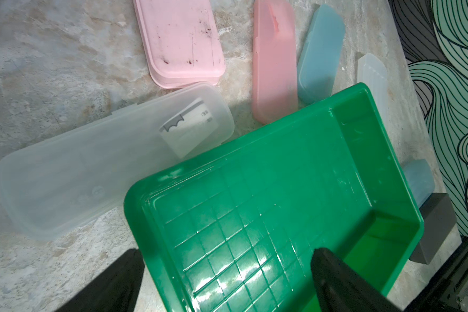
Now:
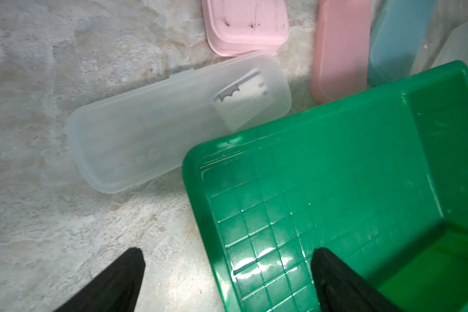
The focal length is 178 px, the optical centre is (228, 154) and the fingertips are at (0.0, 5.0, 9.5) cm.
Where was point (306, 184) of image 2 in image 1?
[254, 198]
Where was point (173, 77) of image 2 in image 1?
[115, 113]
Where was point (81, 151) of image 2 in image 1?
[13, 199]
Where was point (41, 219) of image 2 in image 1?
out of view
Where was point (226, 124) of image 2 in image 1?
[175, 152]
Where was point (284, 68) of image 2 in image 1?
[226, 95]
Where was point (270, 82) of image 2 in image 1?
[213, 110]
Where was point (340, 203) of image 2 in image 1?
[286, 210]
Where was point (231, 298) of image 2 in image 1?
out of view
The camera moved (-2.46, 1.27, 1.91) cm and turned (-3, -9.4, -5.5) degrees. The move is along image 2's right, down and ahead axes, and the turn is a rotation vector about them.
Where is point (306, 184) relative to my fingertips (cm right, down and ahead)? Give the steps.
In image 1: (254, 198)
Lens distortion: small
Without the rotation = (254, 198) rotated by (3, 9.4, 5.5) degrees = (280, 193)
Disparity in x = 280 − 306 = -26 px
Pixels from centre = 280 − 228 = 52 px
Depth = (focal length × move right − pixels from centre × move ahead) / disparity = (178 × (-2.46) − 52 × 1.91) / (-26) = (-437.88 − 99.32) / (-26) = -537.2 / (-26) = 20.7 cm
Right of the camera ≈ 9.0 cm
Down from the camera ≈ 3.3 cm
Offset = (right, down, depth) − fingertips = (9.0, 3.3, 20.7) − (0.0, 5.0, 9.5) = (9.0, -1.7, 11.2) cm
Between the fingers? no
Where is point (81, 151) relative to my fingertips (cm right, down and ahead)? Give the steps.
In image 1: (13, 199)
Lens distortion: small, but non-square pixels can throw off triangulation
Depth by eye ≈ 15.7 cm
Right of the camera = (x − centre x) × depth / focal length = (81 − 228) × 15.7 / 178 = -13.0 cm
Down from the camera = (y − centre y) × depth / focal length = (151 − 154) × 15.7 / 178 = -0.3 cm
Offset = (right, down, depth) − fingertips = (-13.0, -0.3, 15.7) − (0.0, 5.0, 9.5) = (-13.0, -5.3, 6.2) cm
Between the fingers? no
